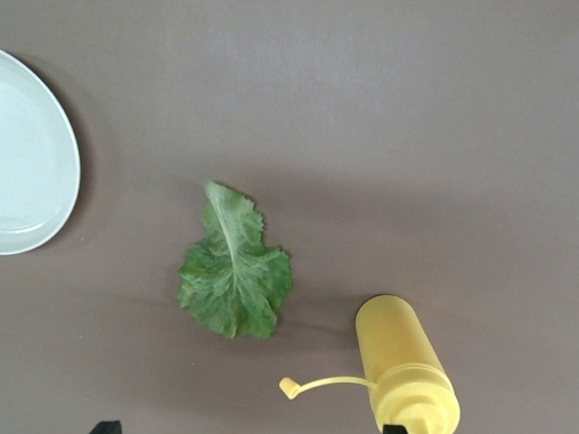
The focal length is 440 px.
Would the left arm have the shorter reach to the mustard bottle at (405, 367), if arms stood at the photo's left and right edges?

no

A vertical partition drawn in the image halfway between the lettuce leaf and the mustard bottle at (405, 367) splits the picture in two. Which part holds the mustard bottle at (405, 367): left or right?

right

